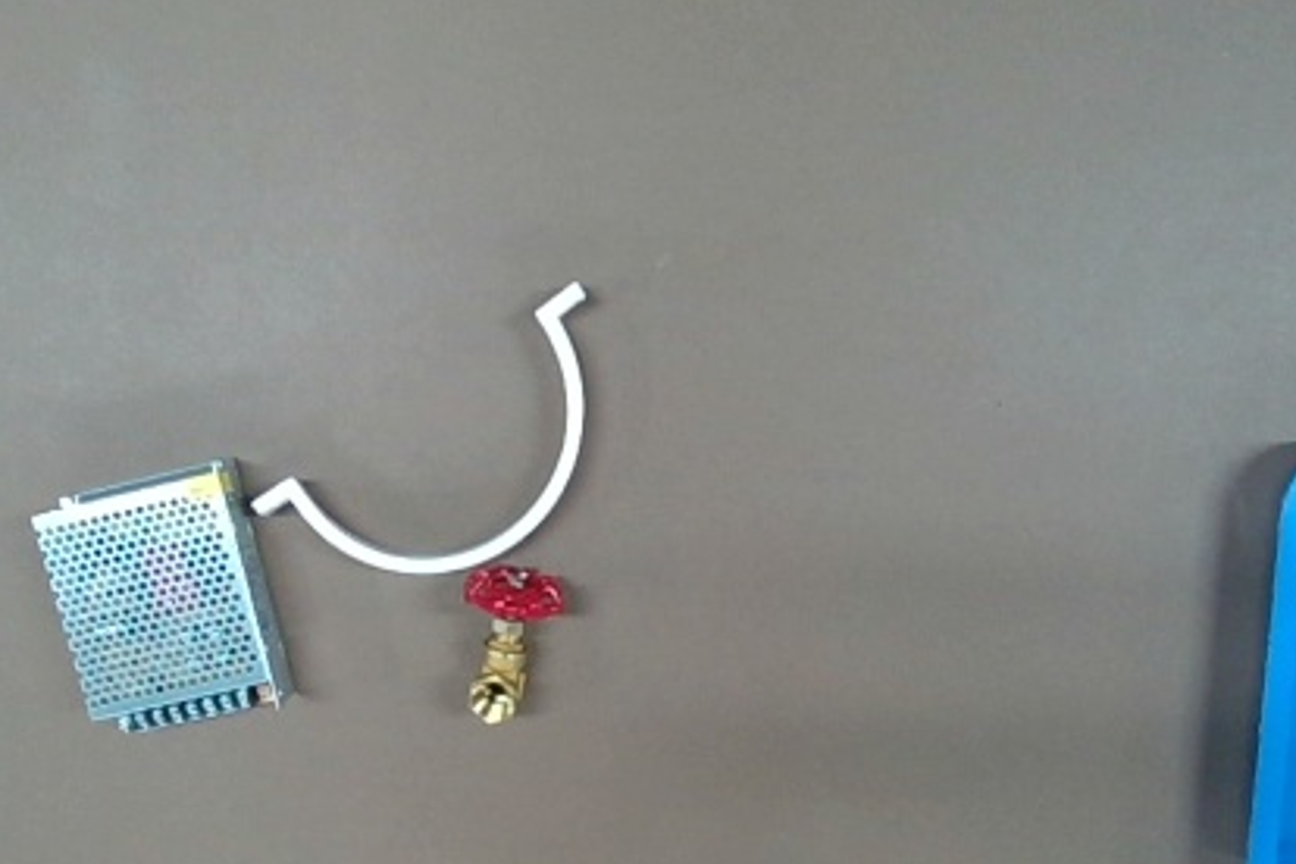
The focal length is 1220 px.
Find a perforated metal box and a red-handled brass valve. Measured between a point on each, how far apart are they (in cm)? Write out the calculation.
Perforated metal box: pixel (154, 568), depth ≈ 60.6 cm
Red-handled brass valve: pixel (518, 596), depth ≈ 60.3 cm
Offset across the image ≈ 18.2 cm
Depth offset = 60.6 - 60.3 = 0.3 cm
Total distance = sqrt(offset across the image^2 + depth offset^2) = sqrt(18.2^2 + 0.3^2) = 18.2 cm
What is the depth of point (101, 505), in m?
0.601
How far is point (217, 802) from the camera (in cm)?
66.4
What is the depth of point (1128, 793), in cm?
64.4
